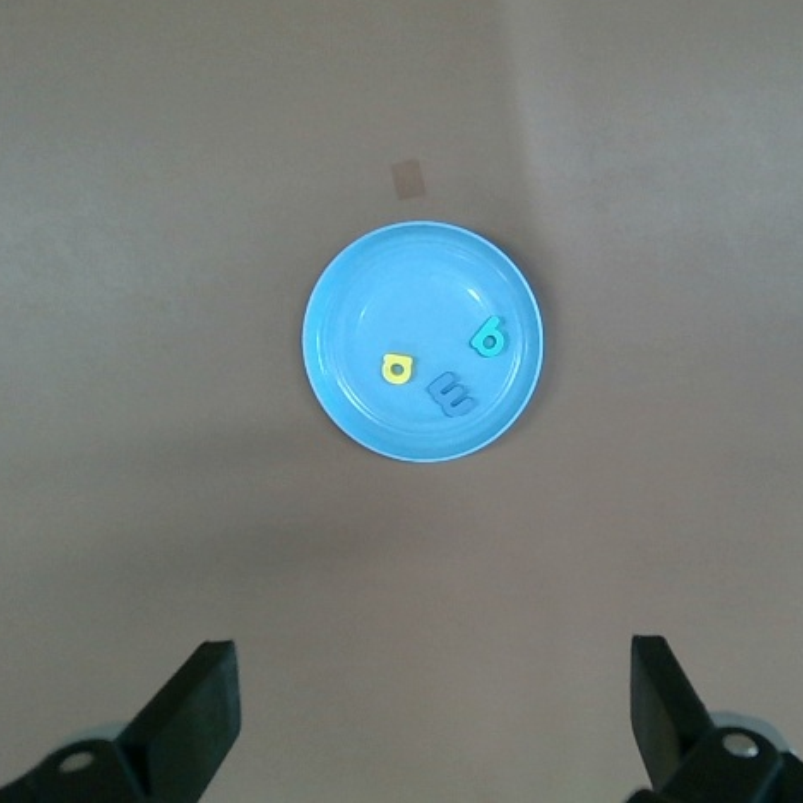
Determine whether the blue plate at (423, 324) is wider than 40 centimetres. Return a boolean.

false

